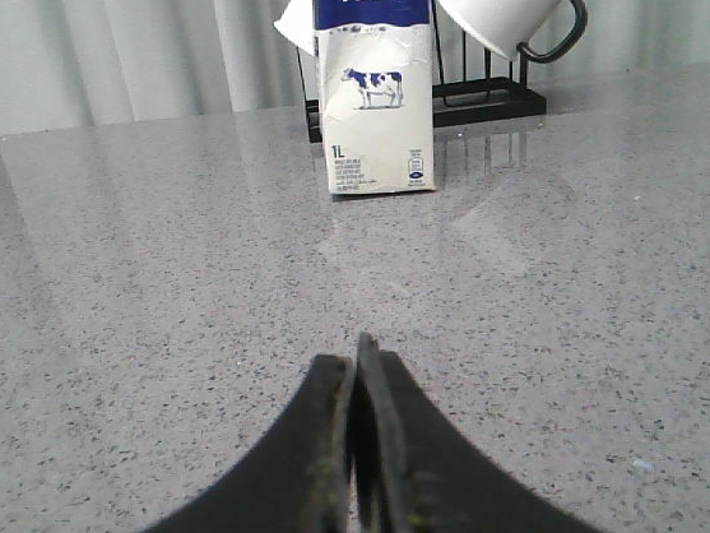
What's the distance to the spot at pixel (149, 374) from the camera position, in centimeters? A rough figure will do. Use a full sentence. The camera is separated from the spot at pixel (149, 374) by 27cm.
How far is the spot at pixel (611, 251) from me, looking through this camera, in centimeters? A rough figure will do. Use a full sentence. The distance from the camera to the spot at pixel (611, 251) is 33cm.
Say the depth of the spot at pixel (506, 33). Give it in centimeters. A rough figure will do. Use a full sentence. Measured from the camera, the spot at pixel (506, 33) is 53cm away.
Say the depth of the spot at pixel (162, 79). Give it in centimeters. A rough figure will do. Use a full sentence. In camera coordinates, the spot at pixel (162, 79) has a depth of 72cm.
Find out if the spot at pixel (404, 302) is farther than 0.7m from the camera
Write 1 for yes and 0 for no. 0
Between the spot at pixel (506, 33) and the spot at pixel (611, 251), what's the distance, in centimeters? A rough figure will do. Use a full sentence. The vector from the spot at pixel (506, 33) to the spot at pixel (611, 251) has a length of 28cm.
